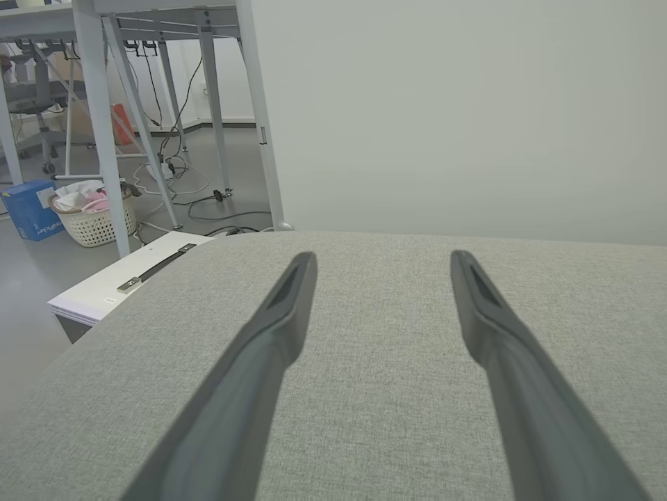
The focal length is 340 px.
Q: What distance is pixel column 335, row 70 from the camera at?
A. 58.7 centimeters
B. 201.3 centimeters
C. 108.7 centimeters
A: A. 58.7 centimeters
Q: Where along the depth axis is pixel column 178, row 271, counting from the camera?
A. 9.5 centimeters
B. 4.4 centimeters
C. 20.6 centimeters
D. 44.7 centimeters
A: D. 44.7 centimeters
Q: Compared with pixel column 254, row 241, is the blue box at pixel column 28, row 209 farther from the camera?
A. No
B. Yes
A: B. Yes
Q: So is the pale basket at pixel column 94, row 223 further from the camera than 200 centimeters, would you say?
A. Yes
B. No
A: B. No
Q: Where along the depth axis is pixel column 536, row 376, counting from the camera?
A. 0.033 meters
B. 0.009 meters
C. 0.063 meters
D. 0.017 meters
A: C. 0.063 meters
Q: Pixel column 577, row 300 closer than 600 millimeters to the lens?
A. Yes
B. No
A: A. Yes
